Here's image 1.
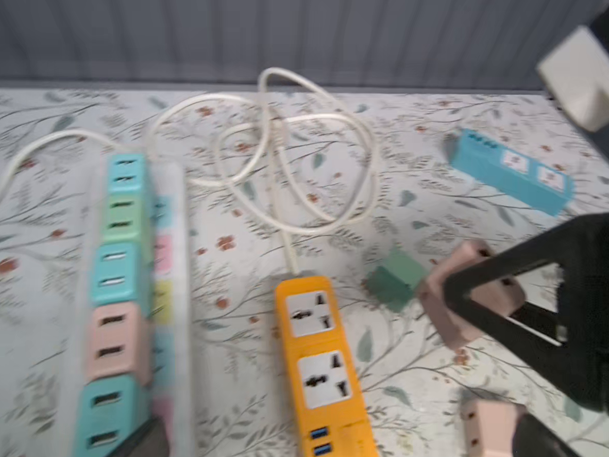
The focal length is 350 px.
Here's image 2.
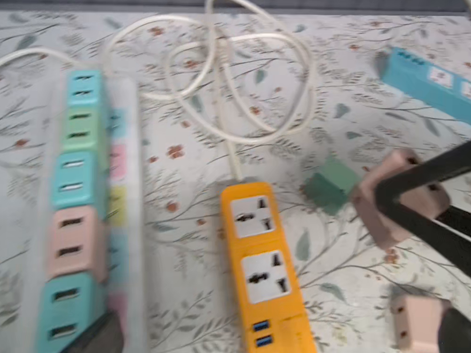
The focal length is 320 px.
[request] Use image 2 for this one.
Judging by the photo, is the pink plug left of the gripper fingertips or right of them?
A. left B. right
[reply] B
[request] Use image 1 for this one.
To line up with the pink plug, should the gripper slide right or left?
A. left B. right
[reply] B
